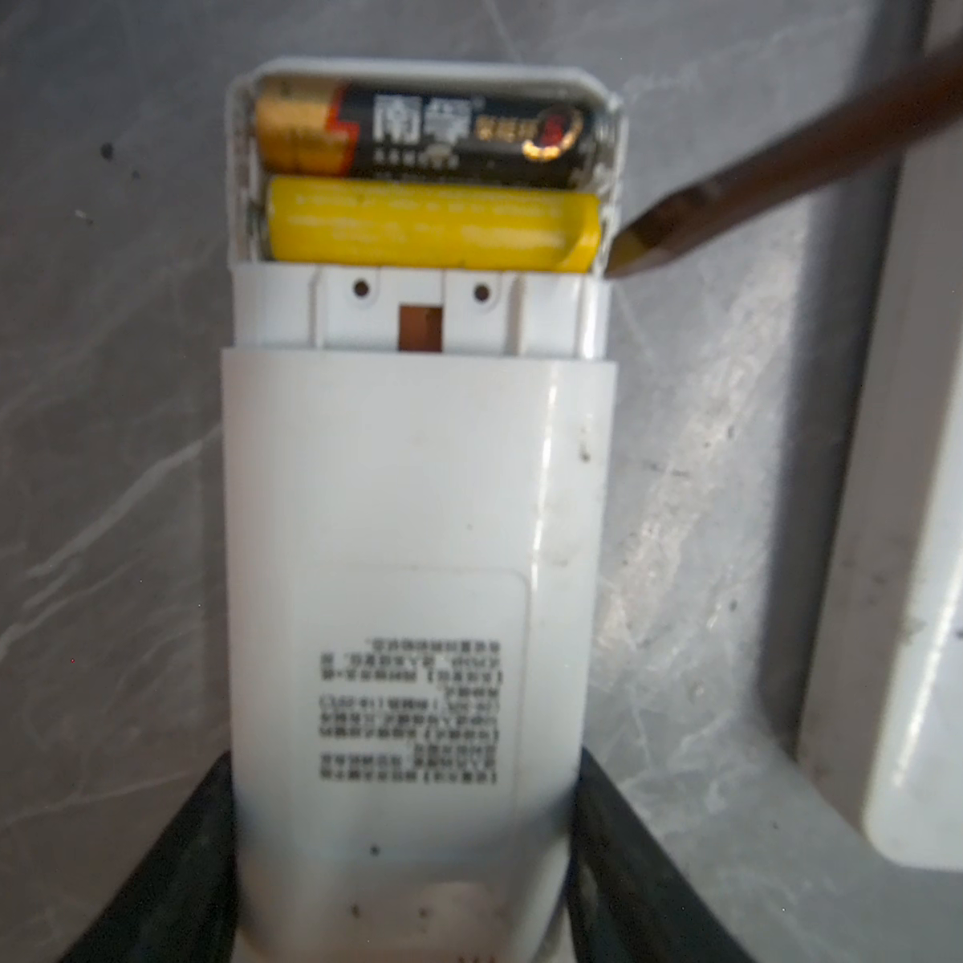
Prompt: What length does the yellow battery located at column 432, row 223 have (cm)?
Response: 4.2 cm

Prompt: Estimate how far the black battery located at column 436, row 136 lies from the yellow battery located at column 432, row 223 in the physical scene. (Unit: cm)
Response: 1.0 cm

